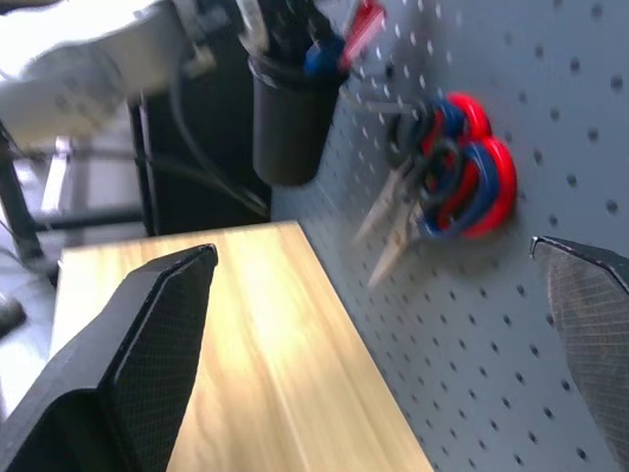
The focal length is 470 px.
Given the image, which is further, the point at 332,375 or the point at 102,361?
the point at 332,375

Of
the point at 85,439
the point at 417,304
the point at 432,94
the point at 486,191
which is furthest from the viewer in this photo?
the point at 417,304

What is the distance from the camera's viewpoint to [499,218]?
0.836ft

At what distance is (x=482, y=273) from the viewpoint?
11.21 inches

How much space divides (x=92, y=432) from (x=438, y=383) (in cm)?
32.6

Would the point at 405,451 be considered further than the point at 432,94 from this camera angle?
Yes

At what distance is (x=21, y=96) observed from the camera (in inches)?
10.12

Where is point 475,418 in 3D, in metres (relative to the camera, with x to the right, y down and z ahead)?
(0.109, 0.123, 0.314)

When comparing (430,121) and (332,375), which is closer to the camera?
(430,121)

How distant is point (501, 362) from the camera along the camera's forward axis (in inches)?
11.01

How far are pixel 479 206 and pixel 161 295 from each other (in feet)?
0.688

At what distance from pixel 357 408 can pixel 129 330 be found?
380 millimetres

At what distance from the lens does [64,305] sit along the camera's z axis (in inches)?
18.96

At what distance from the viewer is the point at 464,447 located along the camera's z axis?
1.089 feet

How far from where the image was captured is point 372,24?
0.318m

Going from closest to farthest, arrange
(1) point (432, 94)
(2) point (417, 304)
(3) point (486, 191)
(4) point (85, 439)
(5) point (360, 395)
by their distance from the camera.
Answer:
(4) point (85, 439) < (3) point (486, 191) < (1) point (432, 94) < (2) point (417, 304) < (5) point (360, 395)

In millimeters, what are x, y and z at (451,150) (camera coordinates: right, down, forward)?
(78, -48, 259)

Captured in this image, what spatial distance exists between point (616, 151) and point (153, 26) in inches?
9.31

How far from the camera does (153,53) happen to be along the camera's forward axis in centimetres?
25.7

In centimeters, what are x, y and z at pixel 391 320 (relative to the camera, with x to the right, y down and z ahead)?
(6.9, 7.5, 41.5)

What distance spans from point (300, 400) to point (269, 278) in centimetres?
16.6

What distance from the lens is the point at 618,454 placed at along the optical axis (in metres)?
0.075

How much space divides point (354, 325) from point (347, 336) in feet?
0.053
